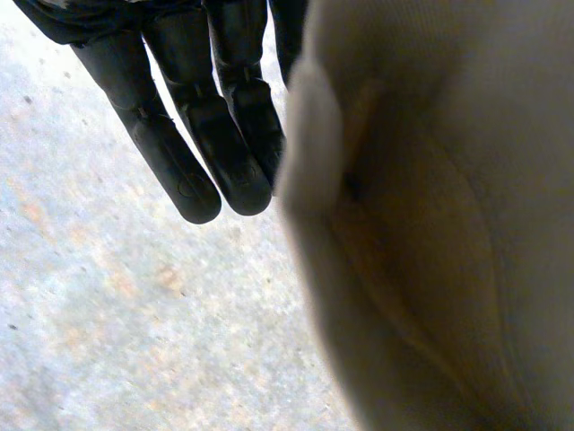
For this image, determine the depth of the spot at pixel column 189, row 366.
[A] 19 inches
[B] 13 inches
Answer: [A] 19 inches
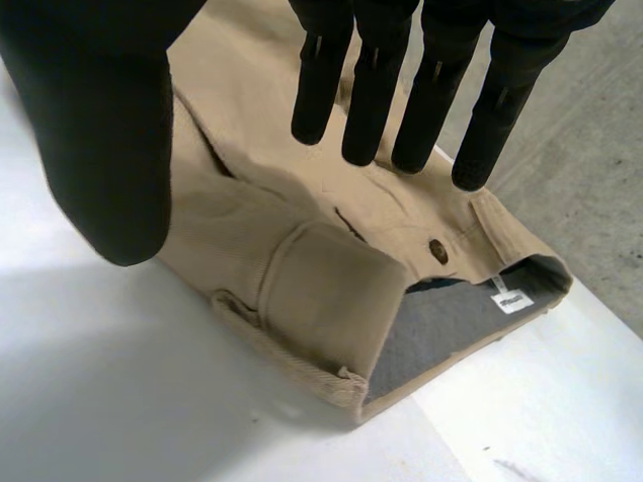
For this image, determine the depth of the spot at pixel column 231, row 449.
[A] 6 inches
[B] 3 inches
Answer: [A] 6 inches
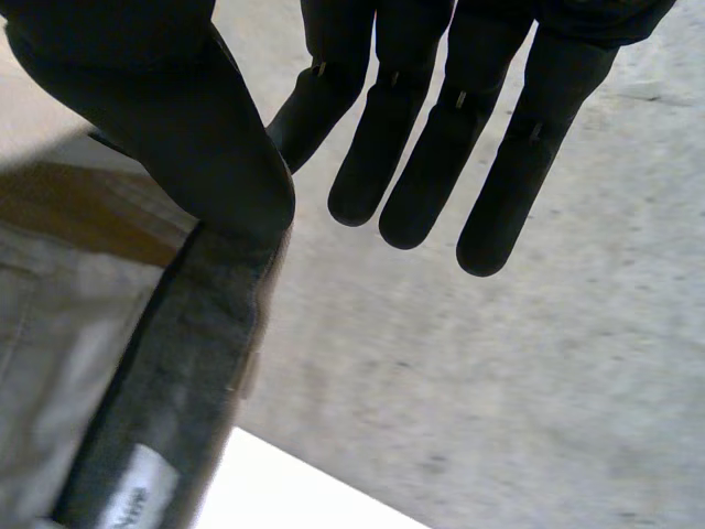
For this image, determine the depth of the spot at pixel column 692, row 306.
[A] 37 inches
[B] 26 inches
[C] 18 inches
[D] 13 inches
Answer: [C] 18 inches
